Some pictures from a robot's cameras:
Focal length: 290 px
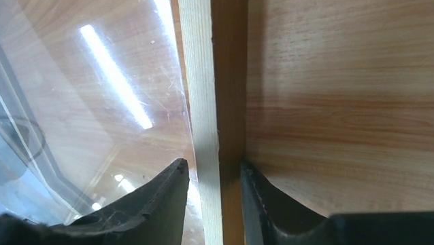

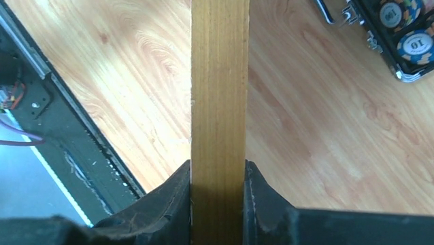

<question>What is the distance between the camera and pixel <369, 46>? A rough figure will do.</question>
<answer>33 centimeters</answer>
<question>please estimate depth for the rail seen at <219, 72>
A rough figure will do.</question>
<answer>11 centimeters</answer>
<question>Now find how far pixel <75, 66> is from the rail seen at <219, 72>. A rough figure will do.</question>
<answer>49 centimeters</answer>
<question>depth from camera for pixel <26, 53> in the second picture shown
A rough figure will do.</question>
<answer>54 centimeters</answer>
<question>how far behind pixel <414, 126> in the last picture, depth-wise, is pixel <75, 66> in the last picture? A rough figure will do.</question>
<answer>16 centimeters</answer>
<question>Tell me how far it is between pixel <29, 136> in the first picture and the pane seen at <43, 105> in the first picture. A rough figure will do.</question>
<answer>11 centimeters</answer>
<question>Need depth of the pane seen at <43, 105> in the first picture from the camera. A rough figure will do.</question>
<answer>32 centimeters</answer>
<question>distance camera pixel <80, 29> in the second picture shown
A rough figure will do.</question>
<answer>50 centimeters</answer>
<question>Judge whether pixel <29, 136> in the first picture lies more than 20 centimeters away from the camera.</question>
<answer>Yes</answer>
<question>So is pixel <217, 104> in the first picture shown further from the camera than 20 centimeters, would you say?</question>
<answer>No</answer>
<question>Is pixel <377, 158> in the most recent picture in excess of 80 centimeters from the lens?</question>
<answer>No</answer>
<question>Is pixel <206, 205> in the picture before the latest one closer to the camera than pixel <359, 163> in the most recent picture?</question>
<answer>Yes</answer>
